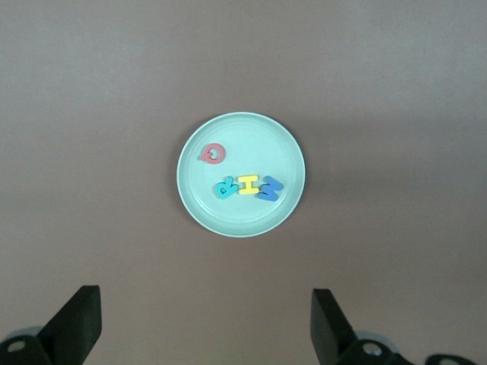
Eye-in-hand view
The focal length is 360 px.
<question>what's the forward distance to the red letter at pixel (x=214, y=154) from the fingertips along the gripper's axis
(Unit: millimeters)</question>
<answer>409 millimeters</answer>
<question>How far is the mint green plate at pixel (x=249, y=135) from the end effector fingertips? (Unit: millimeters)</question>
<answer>419 millimeters</answer>
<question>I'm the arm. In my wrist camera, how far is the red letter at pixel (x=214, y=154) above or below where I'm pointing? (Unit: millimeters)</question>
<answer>up by 53 millimeters</answer>
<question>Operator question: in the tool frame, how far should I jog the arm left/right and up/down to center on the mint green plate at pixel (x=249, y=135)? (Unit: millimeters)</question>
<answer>right by 42 millimeters, then up by 83 millimeters</answer>
